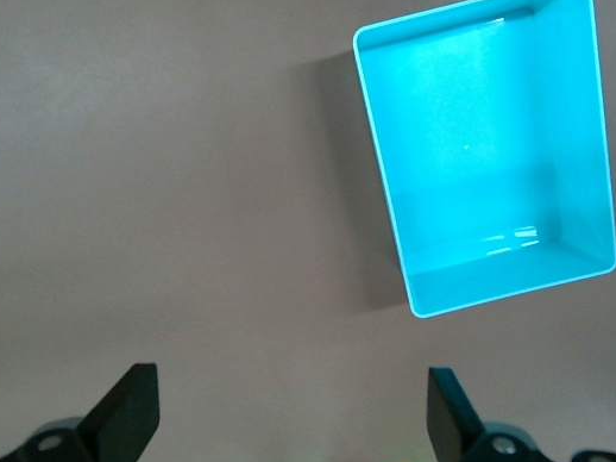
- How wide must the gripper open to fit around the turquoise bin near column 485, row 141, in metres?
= 0.251
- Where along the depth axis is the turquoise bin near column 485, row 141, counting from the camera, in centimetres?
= 58.0
